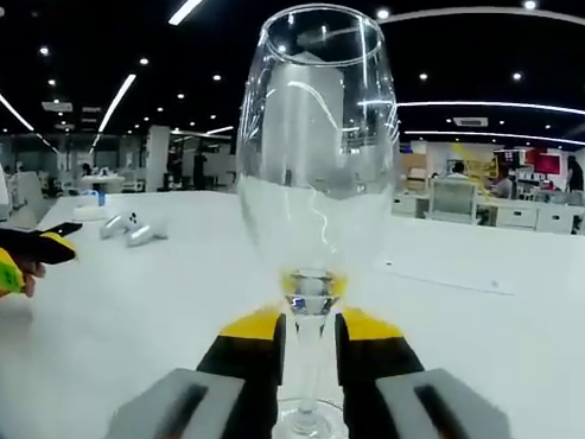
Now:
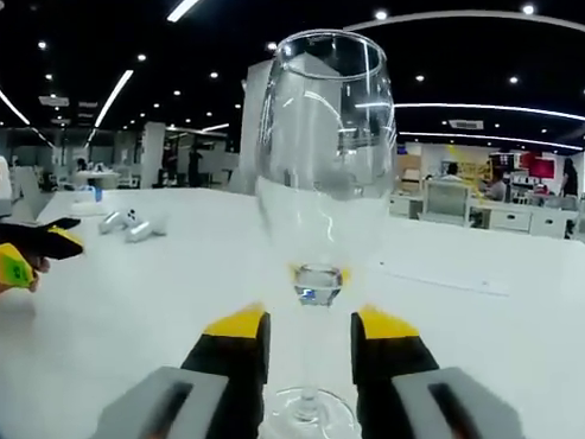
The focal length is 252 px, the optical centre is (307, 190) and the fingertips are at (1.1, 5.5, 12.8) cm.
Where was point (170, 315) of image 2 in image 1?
[170, 319]
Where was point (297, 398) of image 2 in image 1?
[294, 410]
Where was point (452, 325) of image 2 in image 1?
[458, 328]
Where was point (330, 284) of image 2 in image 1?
[324, 292]
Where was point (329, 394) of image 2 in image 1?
[329, 404]
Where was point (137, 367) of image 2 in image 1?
[141, 371]
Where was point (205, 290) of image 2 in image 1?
[207, 294]
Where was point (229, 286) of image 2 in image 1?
[231, 290]
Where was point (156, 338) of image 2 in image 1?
[159, 343]
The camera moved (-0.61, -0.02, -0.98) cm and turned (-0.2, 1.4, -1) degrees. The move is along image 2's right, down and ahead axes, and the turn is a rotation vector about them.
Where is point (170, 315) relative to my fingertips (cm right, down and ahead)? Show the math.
In image 1: (170, 319)
Lens distortion: too large to triangulate
Depth by eye ≈ 23.9 cm
Right of the camera ≈ -16.1 cm
Down from the camera ≈ 14.6 cm
Offset = (right, down, depth) − fingertips = (-16.1, 14.6, 23.9) − (1.1, 5.5, 12.8) = (-17.2, 9.1, 11.1) cm
Would closing now pinch that exact spot? no
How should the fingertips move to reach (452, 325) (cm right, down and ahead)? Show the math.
In image 1: (458, 328)
Lens distortion: too large to triangulate
Depth by eye ≈ 24.3 cm
Right of the camera ≈ 18.1 cm
Down from the camera ≈ 16.8 cm
Offset = (right, down, depth) − fingertips = (18.1, 16.8, 24.3) − (1.1, 5.5, 12.8) = (17.0, 11.3, 11.5) cm
Would closing now pinch that exact spot? no
